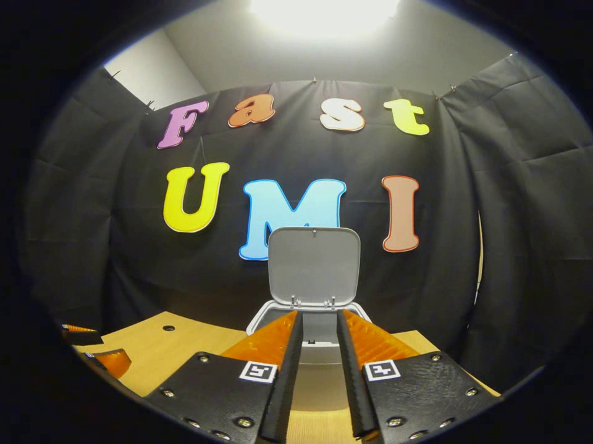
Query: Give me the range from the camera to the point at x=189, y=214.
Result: Roughly 67.8 cm from the viewpoint.
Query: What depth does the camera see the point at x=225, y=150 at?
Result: The camera is 71.6 cm from the point at x=225, y=150.
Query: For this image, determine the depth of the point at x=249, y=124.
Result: Its depth is about 73.0 cm.
